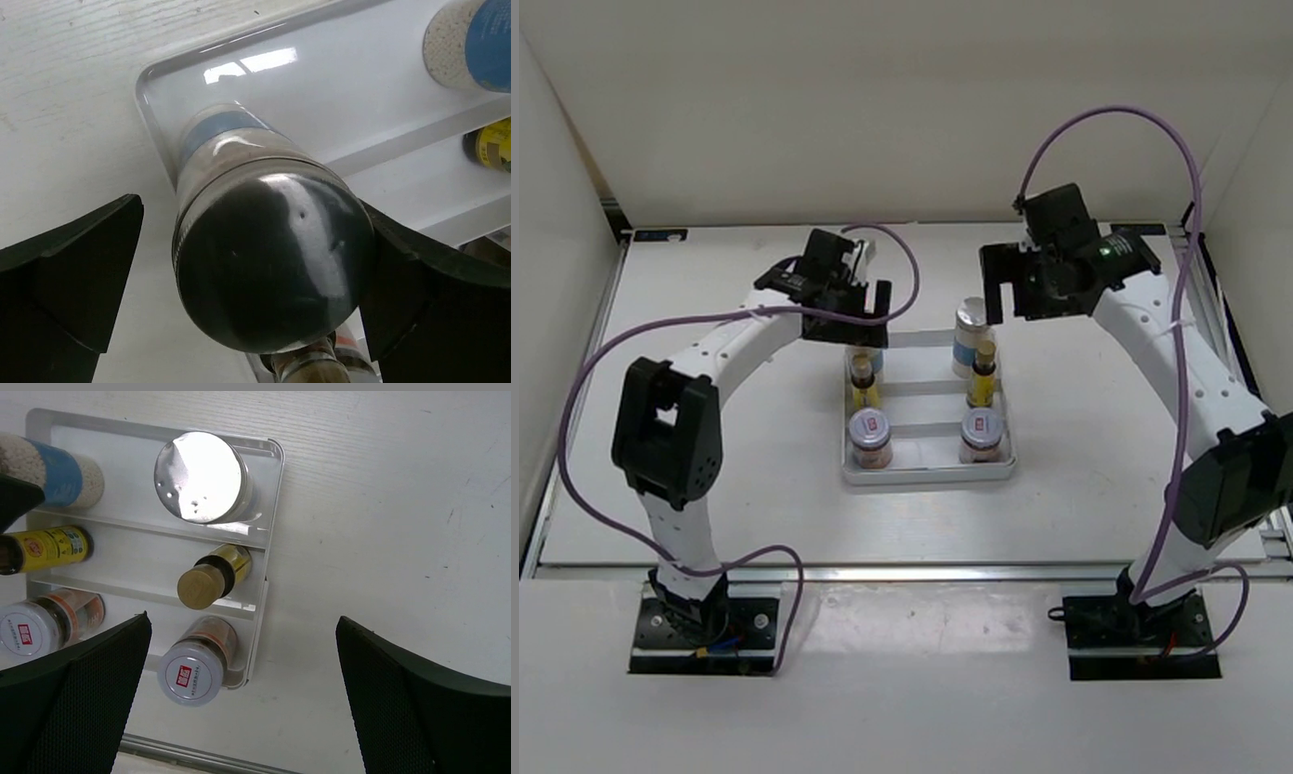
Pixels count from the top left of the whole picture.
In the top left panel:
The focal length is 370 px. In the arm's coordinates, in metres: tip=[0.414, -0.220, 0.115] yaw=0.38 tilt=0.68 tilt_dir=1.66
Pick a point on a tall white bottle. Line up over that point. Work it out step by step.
Tall white bottle: pixel (269, 262)
Going straight down, the gripper lands at: (239, 204)
Gap right in the image: about -0.001 m
Gap up in the image: about 0.003 m
Image right, in the arm's axes = (cos(yaw), sin(yaw)) = (cos(0.38), sin(0.38)) = (0.929, 0.371)
Image up, in the arm's axes = (-sin(yaw), cos(yaw)) = (-0.371, 0.929)
Move = gap right * image right + gap up * image up = -0.001 * (0.929, 0.371) + 0.003 * (-0.371, 0.929) = (-0.002, 0.002) m
New position = tip + move = (0.414, -0.220) + (-0.002, 0.002) = (0.412, -0.218) m
Length of the move = sqrt((-0.002)^2 + 0.002^2) = 0.003 m
Lined up before moving (within 0.02 m)? 0.003 < 0.02, so yes
